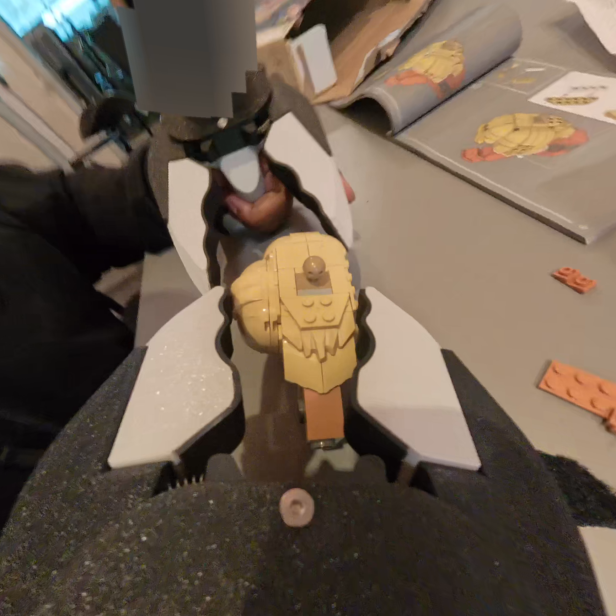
the spot at column 609, row 202 camera depth = 172 millimeters
the spot at column 63, row 88 camera depth = 3035 millimeters
the spot at column 255, row 368 camera depth = 207 millimeters
the spot at column 205, row 150 camera depth = 176 millimeters
the spot at column 307, row 274 camera depth = 125 millimeters
the spot at column 452, row 152 camera depth = 240 millimeters
range to the spot at column 92, row 397 = 71 millimeters
distance the spot at column 205, row 150 to the spot at column 255, row 368 = 147 millimeters
